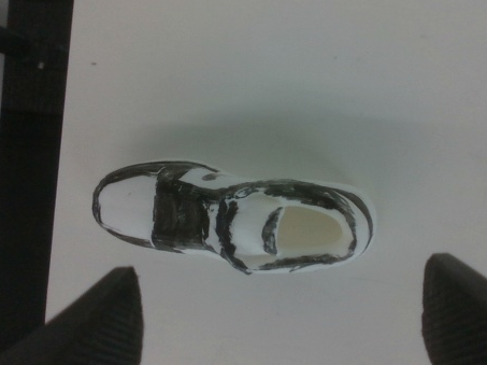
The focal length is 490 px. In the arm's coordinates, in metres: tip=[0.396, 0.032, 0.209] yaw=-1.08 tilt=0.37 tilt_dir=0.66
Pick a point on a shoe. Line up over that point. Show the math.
Shoe: pixel (281, 225)
Spot straight below the gripper: (297, 234)
Gap right in the picture: about -0.008 m
Gap up in the picture: about 0.006 m
Picture right, in the arm's axes = (cos(yaw), sin(yaw)) = (cos(-1.08), sin(-1.08)) = (0.471, -0.882)
Picture up, in the arm's axes = (-sin(yaw), cos(yaw)) = (0.882, 0.471)
Move = gap right * picture right + gap up * picture up = -0.008 * (0.471, -0.882) + 0.006 * (0.882, 0.471) = (0.002, 0.010) m
New position = tip + move = (0.396, 0.032) + (0.002, 0.010) = (0.398, 0.042) m
Distance to move = sqrt(0.002^2 + 0.010^2) = 0.010 m
Already lined up (within 0.02 m)? 0.010 < 0.02, so yes
